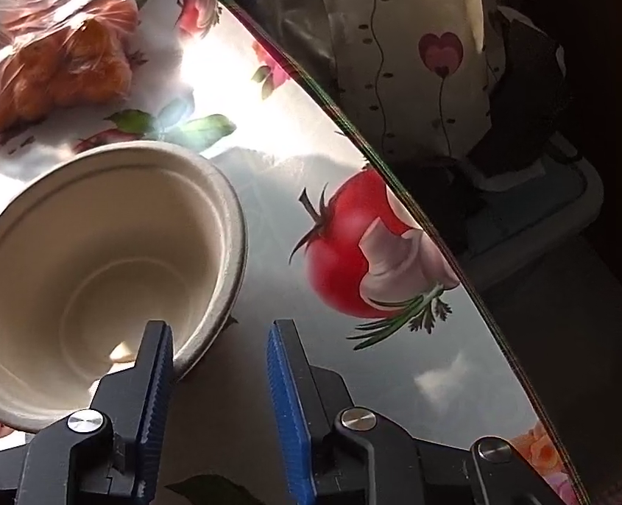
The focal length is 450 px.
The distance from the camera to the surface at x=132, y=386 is 9 cm.
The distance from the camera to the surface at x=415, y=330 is 17 cm.
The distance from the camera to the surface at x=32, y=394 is 15 cm.
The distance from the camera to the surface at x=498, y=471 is 7 cm.
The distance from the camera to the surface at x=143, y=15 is 36 cm.
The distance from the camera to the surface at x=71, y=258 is 19 cm.
